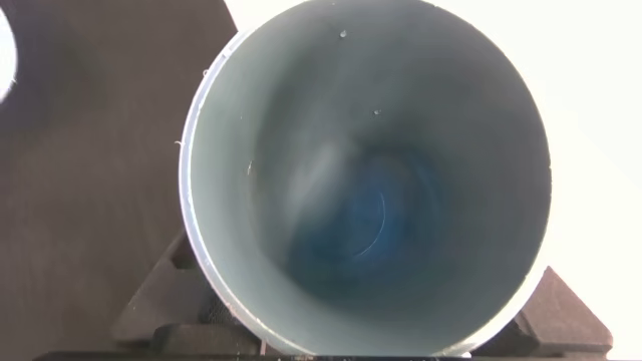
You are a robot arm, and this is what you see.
Which is closer: pixel (183, 71), pixel (94, 54)? -> pixel (94, 54)
which is nearer, pixel (150, 101) or pixel (47, 303) -> pixel (47, 303)
Depth comparison between pixel (21, 97) and pixel (108, 18): which is farther? -> pixel (108, 18)
So how far away from us is pixel (46, 343) in this picture? Give it in metres. -> 0.234
Next, the distance between pixel (94, 54) and pixel (21, 97). Give it in metres. -> 0.061
